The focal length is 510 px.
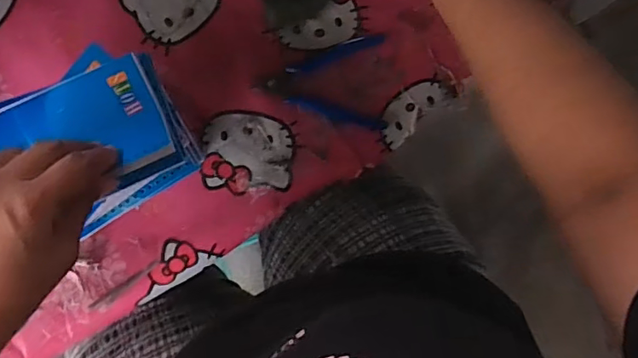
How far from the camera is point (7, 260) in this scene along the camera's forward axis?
0.813ft

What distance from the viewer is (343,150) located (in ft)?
1.486

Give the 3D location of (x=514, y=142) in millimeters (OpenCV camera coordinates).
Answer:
(137, -27, 368)

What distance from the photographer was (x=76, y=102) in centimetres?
33.7

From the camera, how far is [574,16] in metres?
0.480

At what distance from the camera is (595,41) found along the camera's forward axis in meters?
1.248

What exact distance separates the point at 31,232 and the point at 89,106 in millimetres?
116

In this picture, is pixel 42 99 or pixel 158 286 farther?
pixel 158 286

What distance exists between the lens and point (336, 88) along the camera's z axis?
0.452m

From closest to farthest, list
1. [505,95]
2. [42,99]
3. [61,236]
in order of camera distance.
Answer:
1. [61,236]
2. [42,99]
3. [505,95]

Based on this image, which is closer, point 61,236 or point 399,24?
point 61,236

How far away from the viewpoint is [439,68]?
18.26 inches

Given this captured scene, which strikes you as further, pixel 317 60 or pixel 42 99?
pixel 317 60

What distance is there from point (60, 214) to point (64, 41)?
21.7 centimetres

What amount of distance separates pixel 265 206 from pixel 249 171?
34 mm

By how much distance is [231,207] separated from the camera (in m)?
0.444

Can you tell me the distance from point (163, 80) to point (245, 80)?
72 mm

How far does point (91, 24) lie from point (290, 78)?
17.9 cm

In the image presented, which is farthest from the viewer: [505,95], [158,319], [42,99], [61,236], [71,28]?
[158,319]

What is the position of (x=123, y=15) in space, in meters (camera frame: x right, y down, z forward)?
(-0.171, -0.142, 0.425)

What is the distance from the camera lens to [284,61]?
45.0 cm

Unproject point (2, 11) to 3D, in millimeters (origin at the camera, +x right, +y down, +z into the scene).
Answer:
(-271, -143, 412)

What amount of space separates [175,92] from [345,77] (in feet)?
0.497
